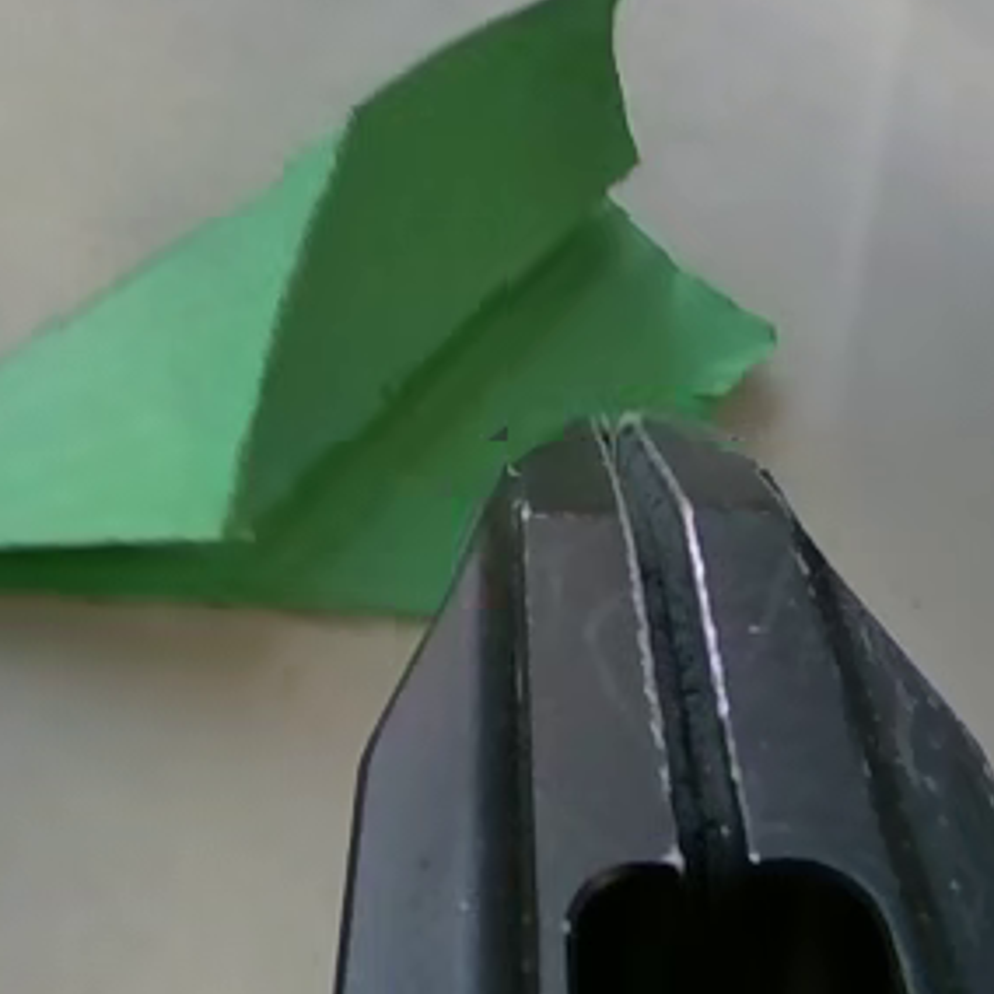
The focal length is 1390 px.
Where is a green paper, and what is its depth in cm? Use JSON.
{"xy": [341, 404], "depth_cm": 18.1}
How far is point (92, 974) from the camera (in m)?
0.13
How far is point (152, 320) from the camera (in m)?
0.17
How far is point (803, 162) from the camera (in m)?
0.27
